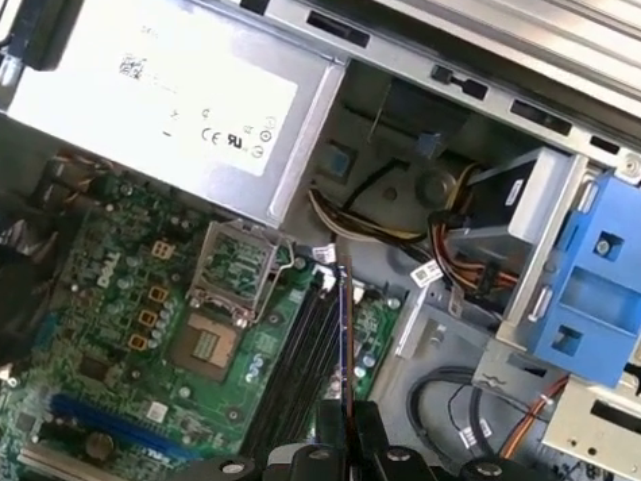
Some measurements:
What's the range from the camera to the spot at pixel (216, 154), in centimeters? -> about 23.4cm
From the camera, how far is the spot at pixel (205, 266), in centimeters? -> about 37.4cm
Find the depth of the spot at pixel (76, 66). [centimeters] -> about 23.3cm
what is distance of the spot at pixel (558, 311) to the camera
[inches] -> about 8.9in
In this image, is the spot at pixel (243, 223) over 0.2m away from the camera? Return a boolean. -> true
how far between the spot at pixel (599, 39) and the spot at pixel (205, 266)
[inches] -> about 10.5in
